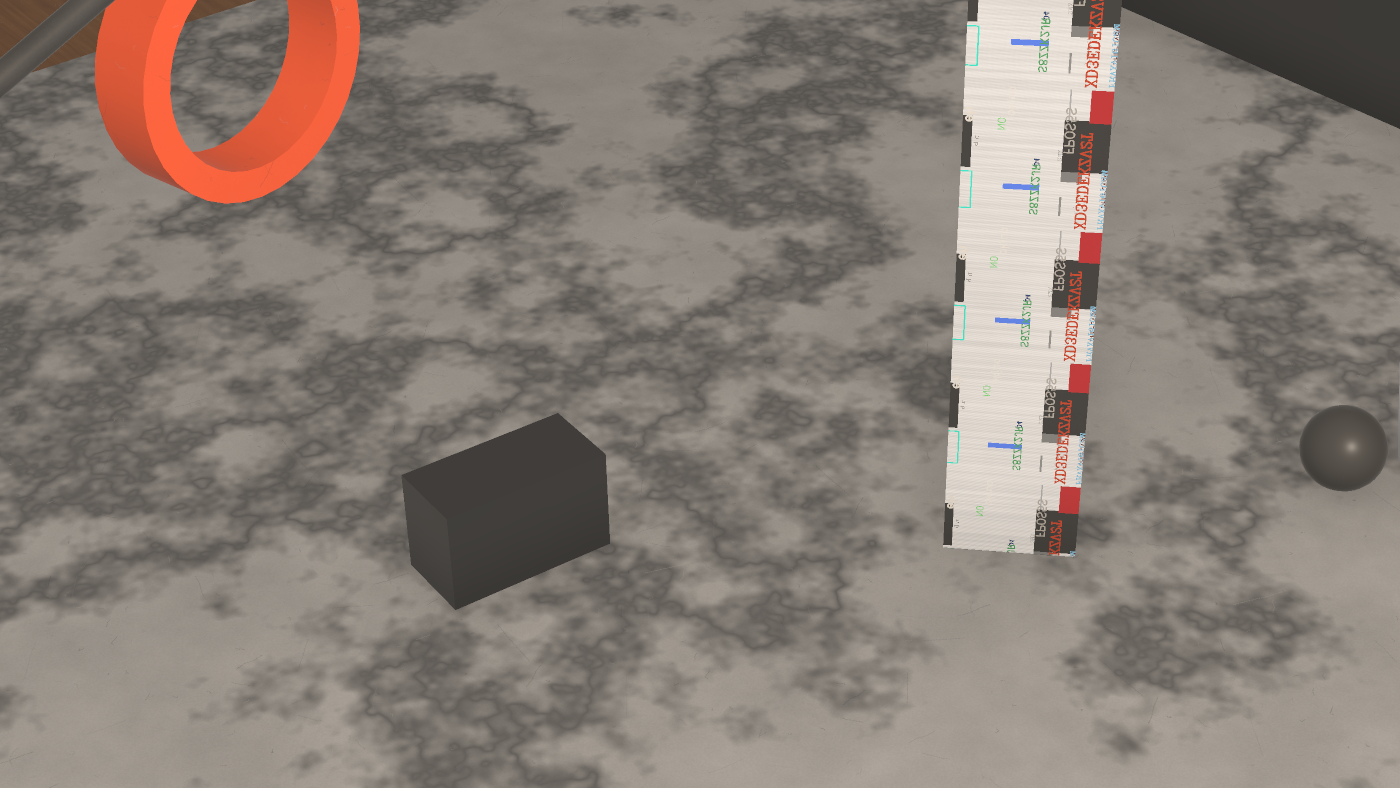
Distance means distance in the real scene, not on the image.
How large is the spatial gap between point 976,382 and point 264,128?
33.8 cm

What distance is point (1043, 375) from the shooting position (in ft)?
3.394

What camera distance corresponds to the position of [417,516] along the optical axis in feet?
3.493

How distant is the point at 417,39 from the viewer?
1.539 m

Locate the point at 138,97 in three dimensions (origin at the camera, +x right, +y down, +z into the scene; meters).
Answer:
(-0.183, -0.097, 0.792)

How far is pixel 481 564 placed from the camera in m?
1.061

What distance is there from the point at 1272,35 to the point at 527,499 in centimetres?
64.1

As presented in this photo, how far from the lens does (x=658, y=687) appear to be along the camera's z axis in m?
1.019

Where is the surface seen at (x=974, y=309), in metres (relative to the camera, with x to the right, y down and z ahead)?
(0.115, -0.036, 1.021)

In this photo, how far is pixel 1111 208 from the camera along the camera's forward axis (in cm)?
134.4

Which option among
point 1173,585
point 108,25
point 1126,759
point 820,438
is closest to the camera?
point 108,25

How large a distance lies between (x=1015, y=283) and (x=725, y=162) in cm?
41.2

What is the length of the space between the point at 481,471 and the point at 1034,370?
0.801 feet

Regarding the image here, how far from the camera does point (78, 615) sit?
1.067 metres

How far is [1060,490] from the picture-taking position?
106.7 cm

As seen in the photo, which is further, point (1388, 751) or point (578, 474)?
point (578, 474)

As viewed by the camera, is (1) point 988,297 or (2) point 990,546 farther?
(2) point 990,546
